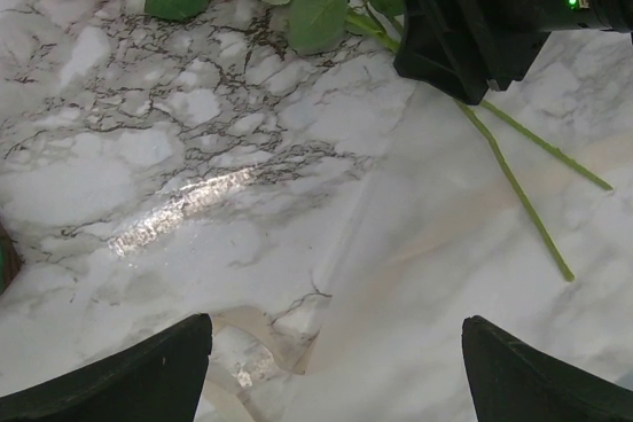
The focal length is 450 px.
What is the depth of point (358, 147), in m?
0.320
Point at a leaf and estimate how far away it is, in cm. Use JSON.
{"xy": [319, 8], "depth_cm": 26.2}
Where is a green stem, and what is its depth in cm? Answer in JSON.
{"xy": [551, 149], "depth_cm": 35.3}
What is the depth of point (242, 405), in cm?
32.0
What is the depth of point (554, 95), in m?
0.348
